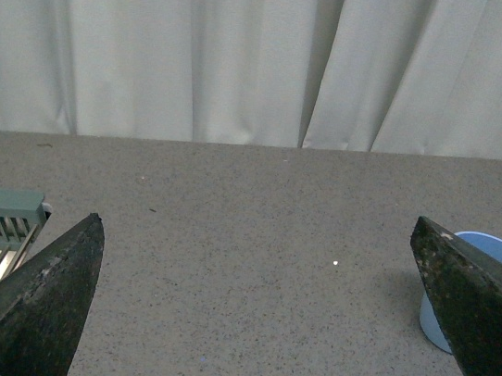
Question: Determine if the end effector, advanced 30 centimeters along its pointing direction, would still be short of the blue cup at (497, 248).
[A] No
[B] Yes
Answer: A

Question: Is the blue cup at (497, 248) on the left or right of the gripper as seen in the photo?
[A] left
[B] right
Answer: B

